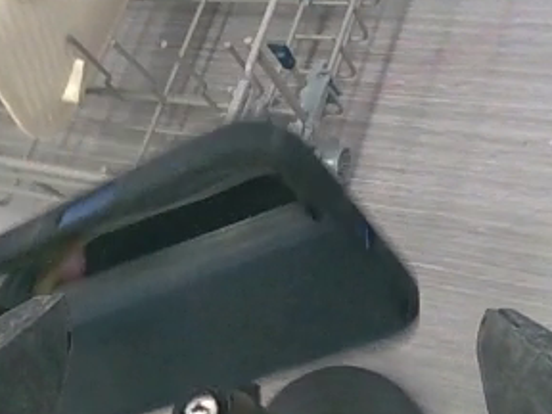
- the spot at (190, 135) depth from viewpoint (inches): 21.7
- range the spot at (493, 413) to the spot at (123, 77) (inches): 21.2
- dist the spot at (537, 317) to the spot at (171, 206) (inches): 12.4
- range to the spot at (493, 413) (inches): 5.3
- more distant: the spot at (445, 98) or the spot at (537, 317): spot at (445, 98)
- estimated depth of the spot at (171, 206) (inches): 6.7
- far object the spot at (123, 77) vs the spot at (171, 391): spot at (123, 77)
